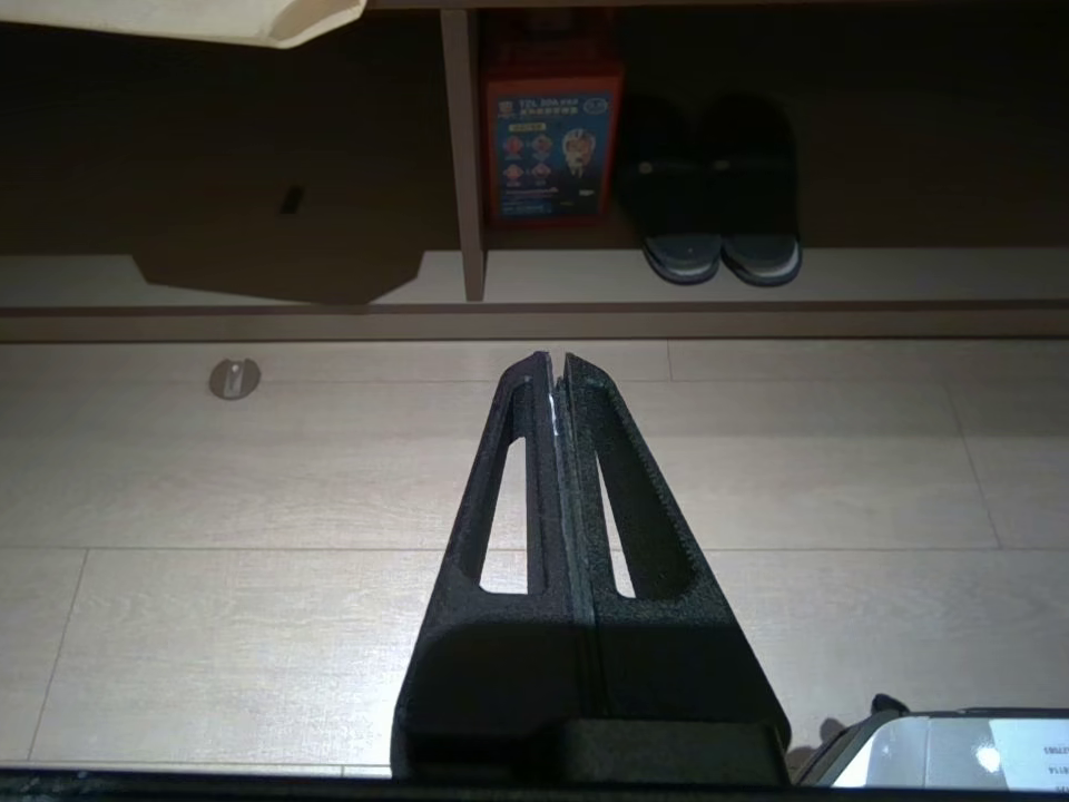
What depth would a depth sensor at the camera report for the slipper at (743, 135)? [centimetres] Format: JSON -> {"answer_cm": 85.8}
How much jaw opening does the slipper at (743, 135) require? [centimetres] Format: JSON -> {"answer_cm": 10.7}
